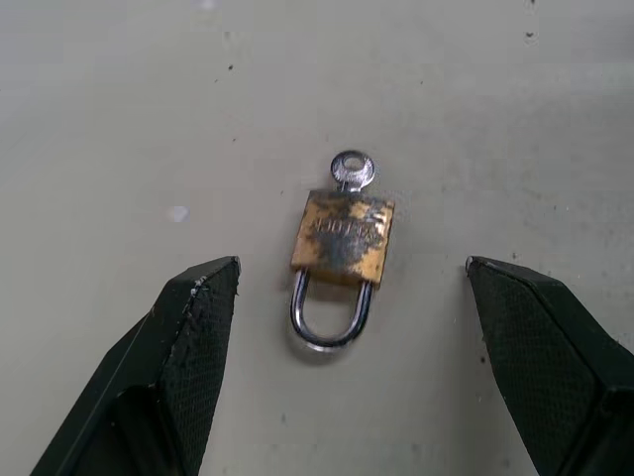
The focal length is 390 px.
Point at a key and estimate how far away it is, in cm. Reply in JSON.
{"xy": [353, 170], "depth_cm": 11.5}
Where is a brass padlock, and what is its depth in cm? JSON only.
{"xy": [341, 244], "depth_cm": 10.1}
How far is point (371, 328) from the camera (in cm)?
10.0
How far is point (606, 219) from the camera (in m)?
0.106
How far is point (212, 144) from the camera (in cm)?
13.0
